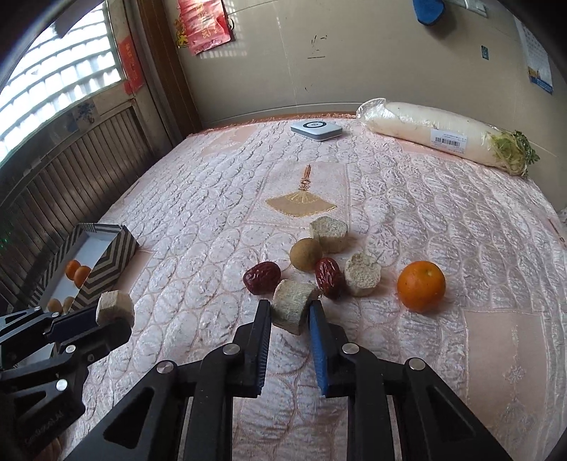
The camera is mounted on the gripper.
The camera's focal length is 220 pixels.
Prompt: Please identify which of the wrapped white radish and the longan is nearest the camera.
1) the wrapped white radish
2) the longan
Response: 2

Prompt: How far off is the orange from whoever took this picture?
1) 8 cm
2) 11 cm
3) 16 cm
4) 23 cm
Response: 2

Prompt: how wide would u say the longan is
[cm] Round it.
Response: 2 cm

